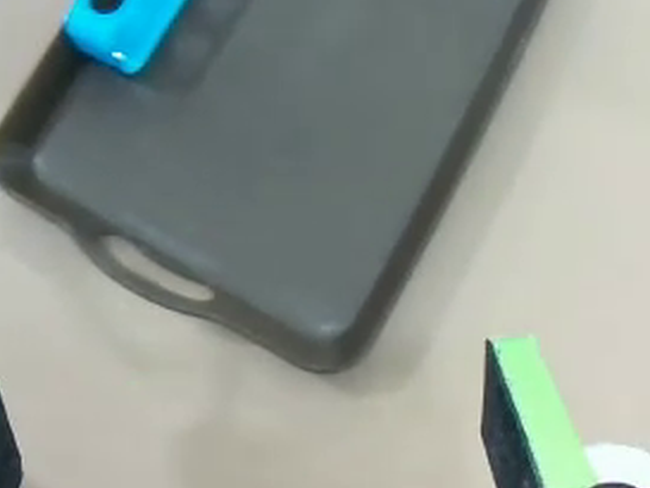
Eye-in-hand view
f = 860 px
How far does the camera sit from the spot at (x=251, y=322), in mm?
530
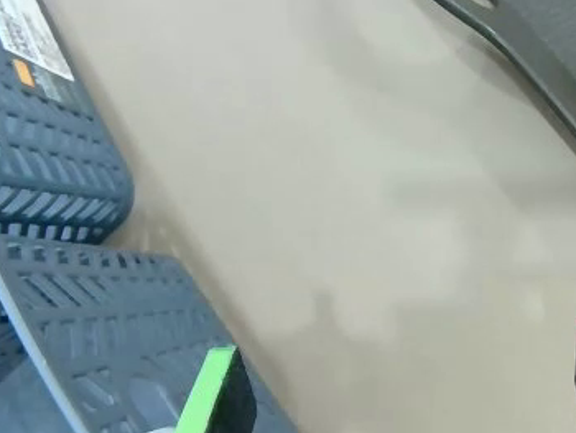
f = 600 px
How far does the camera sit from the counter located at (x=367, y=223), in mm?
250
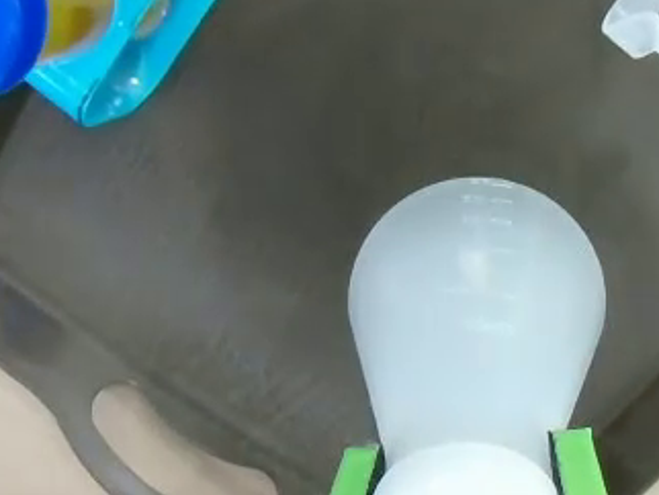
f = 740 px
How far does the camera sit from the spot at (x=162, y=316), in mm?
280
